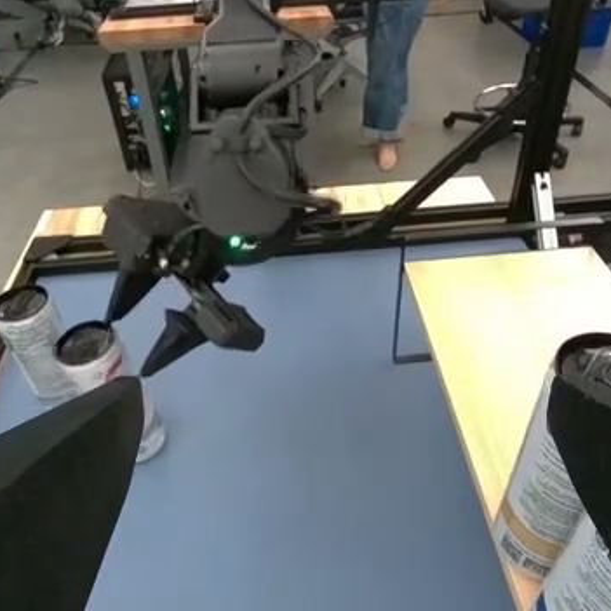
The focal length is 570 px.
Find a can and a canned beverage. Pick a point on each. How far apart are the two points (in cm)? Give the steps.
Can: pixel (608, 364), depth ≈ 27.2 cm
Canned beverage: pixel (23, 308), depth ≈ 56.5 cm
Gap in the image plane ≈ 42.5 cm
Depth gap = 56.5 - 27.2 = 29.3 cm
Distance = √(gap in the image plane² + depth gap²) = √(42.5² + 29.3²) = 51.6 cm
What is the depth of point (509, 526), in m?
0.33
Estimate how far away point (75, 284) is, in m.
0.85
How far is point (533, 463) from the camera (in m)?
0.29
